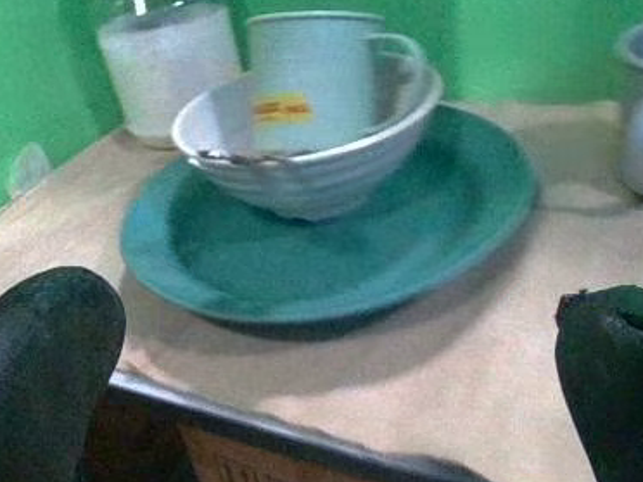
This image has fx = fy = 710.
Between the surface at (536, 21) and the small cup at (315, 75), what's the distance?
17.7 cm
How far away from the viewer does the small cup at (315, 75) sit?
37.9 cm
distance camera the surface at (443, 177)
41.2 cm
